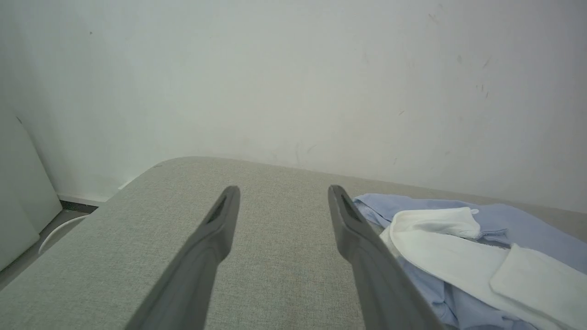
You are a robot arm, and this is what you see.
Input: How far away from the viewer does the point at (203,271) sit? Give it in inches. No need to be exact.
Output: Around 3 in
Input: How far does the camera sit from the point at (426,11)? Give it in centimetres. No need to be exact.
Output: Around 45 cm
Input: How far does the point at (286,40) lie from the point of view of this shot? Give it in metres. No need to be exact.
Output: Around 0.50 m
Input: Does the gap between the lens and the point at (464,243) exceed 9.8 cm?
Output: Yes
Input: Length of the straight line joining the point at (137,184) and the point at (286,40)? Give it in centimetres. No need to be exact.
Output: Around 41 cm
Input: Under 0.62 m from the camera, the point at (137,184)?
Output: Yes
